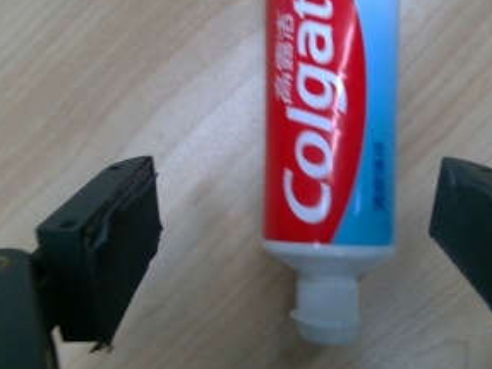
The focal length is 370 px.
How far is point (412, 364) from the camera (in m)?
0.128
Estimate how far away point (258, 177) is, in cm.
13.0
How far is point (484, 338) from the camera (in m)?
0.128
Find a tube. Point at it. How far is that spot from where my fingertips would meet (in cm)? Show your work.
Where the fingertips would meet: pixel (289, 167), depth ≈ 10.8 cm
Tube: pixel (330, 234), depth ≈ 9.2 cm
Forward = object depth - fingertip depth = 9.2 - 10.8 = -1.6 cm
Right of the fingertips ≈ 0.9 cm
Down from the fingertips ≈ 1.7 cm
Straight-line distance = √(forward² + right² + down²) = √((-1.6)² + 0.9² + 1.7²) = 2.5 cm
